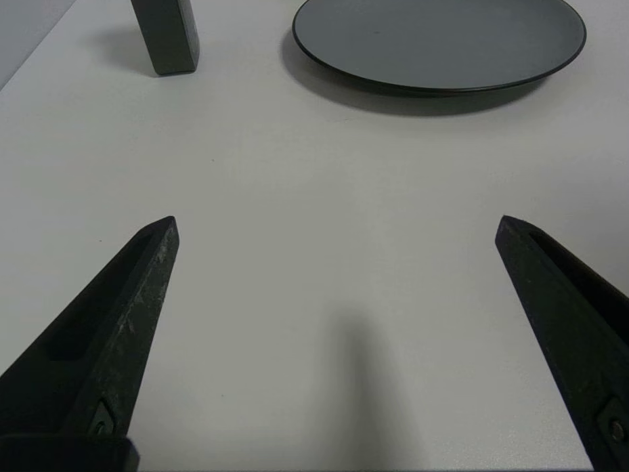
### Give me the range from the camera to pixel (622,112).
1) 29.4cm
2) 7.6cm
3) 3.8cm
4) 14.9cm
1) 29.4cm

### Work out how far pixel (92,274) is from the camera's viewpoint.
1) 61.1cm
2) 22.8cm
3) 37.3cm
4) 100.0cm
2) 22.8cm

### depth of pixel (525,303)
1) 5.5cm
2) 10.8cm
2) 10.8cm

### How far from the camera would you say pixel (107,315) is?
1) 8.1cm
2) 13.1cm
1) 8.1cm

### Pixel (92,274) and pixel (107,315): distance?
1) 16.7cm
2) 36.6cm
1) 16.7cm

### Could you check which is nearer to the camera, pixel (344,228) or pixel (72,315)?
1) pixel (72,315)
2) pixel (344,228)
1) pixel (72,315)

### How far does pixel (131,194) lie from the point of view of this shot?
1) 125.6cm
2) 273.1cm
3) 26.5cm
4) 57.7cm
3) 26.5cm

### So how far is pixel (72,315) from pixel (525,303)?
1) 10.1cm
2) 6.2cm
1) 10.1cm

